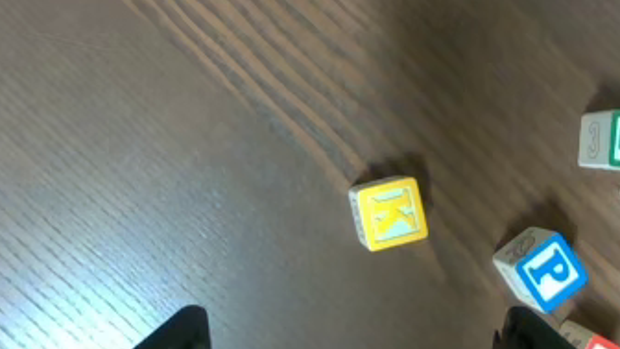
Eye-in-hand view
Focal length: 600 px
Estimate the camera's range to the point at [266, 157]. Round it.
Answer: Its depth is about 32 centimeters.
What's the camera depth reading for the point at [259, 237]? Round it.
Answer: Roughly 32 centimeters from the viewpoint.
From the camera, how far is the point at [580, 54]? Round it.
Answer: Approximately 33 centimeters.
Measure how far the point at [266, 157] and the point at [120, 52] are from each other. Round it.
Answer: Approximately 9 centimeters.
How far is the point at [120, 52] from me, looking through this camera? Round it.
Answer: I'd estimate 31 centimeters.
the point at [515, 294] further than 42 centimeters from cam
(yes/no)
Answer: No
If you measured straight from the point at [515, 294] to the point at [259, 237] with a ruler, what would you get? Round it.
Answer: Close to 14 centimeters.
